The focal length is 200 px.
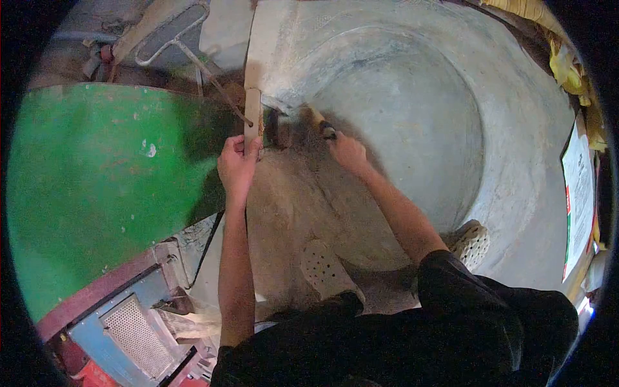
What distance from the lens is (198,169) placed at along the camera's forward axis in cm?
54.4

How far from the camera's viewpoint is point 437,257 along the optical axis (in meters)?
0.321

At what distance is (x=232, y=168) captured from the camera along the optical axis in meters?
0.369

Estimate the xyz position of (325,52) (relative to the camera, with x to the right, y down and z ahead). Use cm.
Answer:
(4.4, -42.2, 45.9)

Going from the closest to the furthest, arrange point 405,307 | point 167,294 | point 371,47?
point 371,47 → point 405,307 → point 167,294

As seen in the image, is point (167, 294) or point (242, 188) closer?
point (242, 188)

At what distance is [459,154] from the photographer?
1.440ft

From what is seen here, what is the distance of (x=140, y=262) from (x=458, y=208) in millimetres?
1277

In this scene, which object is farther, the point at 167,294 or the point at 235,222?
the point at 167,294

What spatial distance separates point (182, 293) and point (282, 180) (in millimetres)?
887

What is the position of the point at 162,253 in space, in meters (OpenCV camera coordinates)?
(-0.701, 0.264, 0.718)

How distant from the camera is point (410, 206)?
1.279 ft

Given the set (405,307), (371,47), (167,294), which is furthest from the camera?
(167,294)

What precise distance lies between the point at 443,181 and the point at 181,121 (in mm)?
781

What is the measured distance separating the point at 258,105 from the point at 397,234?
427 mm

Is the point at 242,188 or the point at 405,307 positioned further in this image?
the point at 405,307

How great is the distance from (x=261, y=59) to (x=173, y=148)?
34.1cm

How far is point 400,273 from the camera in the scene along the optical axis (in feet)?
1.807

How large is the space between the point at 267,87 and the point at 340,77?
293 mm

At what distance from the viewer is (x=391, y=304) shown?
0.537m

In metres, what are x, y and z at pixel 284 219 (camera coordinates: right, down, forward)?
(-0.071, 0.059, 0.548)

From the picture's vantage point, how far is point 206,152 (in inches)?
21.77

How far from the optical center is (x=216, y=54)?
1.677 ft
